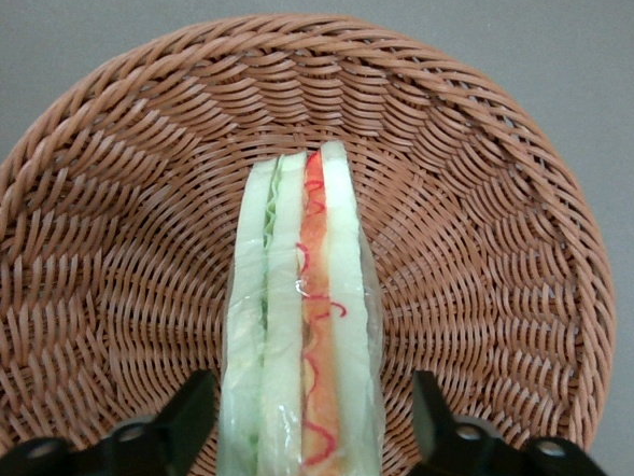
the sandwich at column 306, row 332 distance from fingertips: 1.5 in.
